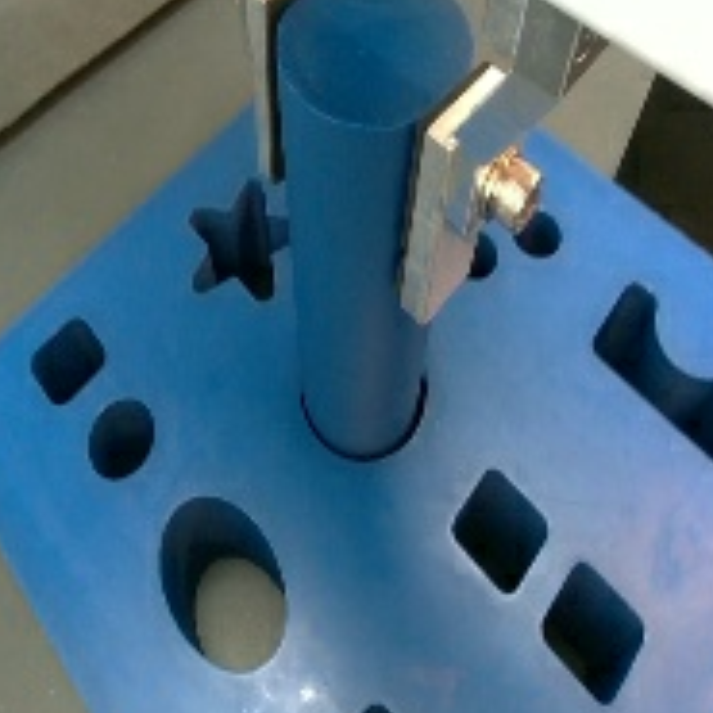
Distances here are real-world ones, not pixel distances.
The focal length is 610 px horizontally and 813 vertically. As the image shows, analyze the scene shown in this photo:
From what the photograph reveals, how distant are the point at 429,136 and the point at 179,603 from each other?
146 mm

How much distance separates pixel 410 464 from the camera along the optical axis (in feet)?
0.639

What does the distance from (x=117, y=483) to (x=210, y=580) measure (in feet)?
0.176

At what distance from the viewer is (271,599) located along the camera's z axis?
225 mm

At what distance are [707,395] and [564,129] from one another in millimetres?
147

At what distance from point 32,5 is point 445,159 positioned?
1.003 feet

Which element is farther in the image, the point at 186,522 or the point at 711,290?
the point at 711,290

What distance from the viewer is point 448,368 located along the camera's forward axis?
0.208 metres

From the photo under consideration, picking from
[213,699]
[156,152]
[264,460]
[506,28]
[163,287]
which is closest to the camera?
[506,28]

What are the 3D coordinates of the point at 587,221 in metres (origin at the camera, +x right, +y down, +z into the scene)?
(0.087, -0.038, 0.232)

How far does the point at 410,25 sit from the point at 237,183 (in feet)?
0.426

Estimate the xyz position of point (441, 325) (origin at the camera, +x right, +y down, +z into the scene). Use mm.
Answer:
(30, -8, 215)

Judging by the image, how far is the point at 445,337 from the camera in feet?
0.697

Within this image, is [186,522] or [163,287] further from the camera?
[163,287]

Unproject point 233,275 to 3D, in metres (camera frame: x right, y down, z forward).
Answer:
(-0.053, -0.026, 0.259)

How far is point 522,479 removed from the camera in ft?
0.632

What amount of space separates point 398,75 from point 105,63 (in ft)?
0.947

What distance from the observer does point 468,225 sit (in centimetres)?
11.7

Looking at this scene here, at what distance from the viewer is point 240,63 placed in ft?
1.128

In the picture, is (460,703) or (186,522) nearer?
(460,703)

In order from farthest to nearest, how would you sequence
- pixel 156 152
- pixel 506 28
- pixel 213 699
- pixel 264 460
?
pixel 156 152 → pixel 264 460 → pixel 213 699 → pixel 506 28

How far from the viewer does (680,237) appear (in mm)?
230

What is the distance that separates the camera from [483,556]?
22.9 centimetres
